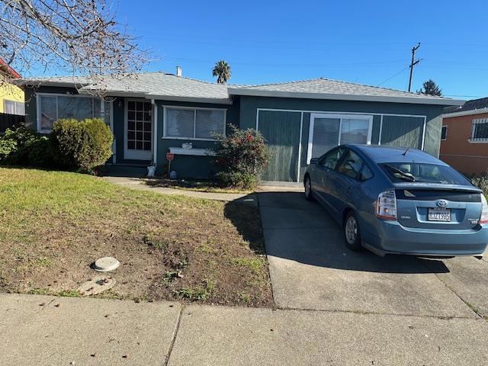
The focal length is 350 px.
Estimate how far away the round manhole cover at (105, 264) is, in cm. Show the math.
Opposite edges: (93, 264), (120, 264)
Physical span ≈ 32.1 cm
Span in pixels = 120 − 93 = 27 px
Depth = focal length × physical span ÷ span in pixels = 350 × 32.1 ÷ 27 = 416.1 cm
